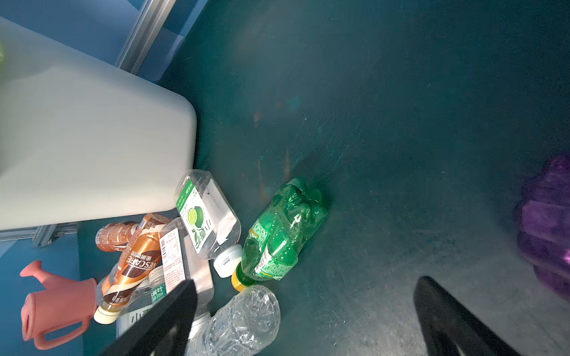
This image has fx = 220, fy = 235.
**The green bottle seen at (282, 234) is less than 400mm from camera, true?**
Yes

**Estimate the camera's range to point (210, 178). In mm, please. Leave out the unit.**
369

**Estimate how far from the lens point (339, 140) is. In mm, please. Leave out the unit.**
248

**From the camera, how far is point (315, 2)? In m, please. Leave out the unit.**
0.276

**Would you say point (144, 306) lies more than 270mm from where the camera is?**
Yes

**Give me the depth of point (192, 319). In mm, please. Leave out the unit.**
100

